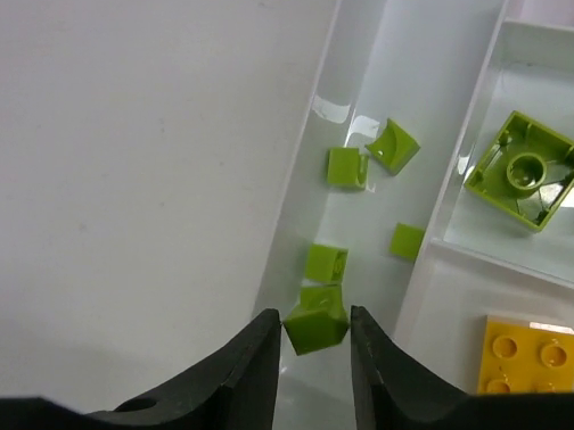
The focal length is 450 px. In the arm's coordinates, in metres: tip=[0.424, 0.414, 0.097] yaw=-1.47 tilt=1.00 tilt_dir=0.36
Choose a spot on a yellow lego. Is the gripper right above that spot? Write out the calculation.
Yellow lego: pixel (529, 357)
Where the gripper would land: (314, 317)
Error right in the picture: about 0.066 m
Error up in the picture: about -0.016 m
Picture right, in the arm's axes = (cos(yaw), sin(yaw)) = (cos(-1.47), sin(-1.47)) = (0.101, -0.995)
Picture up, in the arm's axes = (-sin(yaw), cos(yaw)) = (0.995, 0.101)
Move = error right * picture right + error up * picture up = 0.066 * (0.101, -0.995) + (-0.016) * (0.995, 0.101) = (-0.009, -0.067) m
Goal = tip + move = (0.424, 0.414) + (-0.009, -0.067) = (0.415, 0.347) m
Length of the move = sqrt((-0.009)^2 + (-0.067)^2) = 0.068 m
Lined up (within 0.02 m)? 0.068 >= 0.02, so no
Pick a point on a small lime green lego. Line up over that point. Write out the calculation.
Small lime green lego: pixel (394, 147)
Where the gripper would land: (314, 317)
Error right in the picture: about 0.016 m
Error up in the picture: about 0.070 m
Picture right, in the arm's axes = (cos(yaw), sin(yaw)) = (cos(-1.47), sin(-1.47)) = (0.101, -0.995)
Picture up, in the arm's axes = (-sin(yaw), cos(yaw)) = (0.995, 0.101)
Move = error right * picture right + error up * picture up = 0.016 * (0.101, -0.995) + 0.070 * (0.995, 0.101) = (0.071, -0.009) m
Goal = tip + move = (0.424, 0.414) + (0.071, -0.009) = (0.495, 0.405) m
Length of the move = sqrt(0.071^2 + (-0.009)^2) = 0.072 m
Already lined up (within 0.02 m)? 0.072 >= 0.02, so no
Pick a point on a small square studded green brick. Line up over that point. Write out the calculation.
Small square studded green brick: pixel (408, 238)
Where the gripper would land: (314, 317)
Error right in the picture: about 0.022 m
Error up in the picture: about 0.030 m
Picture right, in the arm's axes = (cos(yaw), sin(yaw)) = (cos(-1.47), sin(-1.47)) = (0.101, -0.995)
Picture up, in the arm's axes = (-sin(yaw), cos(yaw)) = (0.995, 0.101)
Move = error right * picture right + error up * picture up = 0.022 * (0.101, -0.995) + 0.030 * (0.995, 0.101) = (0.032, -0.019) m
Goal = tip + move = (0.424, 0.414) + (0.032, -0.019) = (0.456, 0.395) m
Length of the move = sqrt(0.032^2 + (-0.019)^2) = 0.037 m
Already lined up (within 0.02 m)? 0.037 >= 0.02, so no
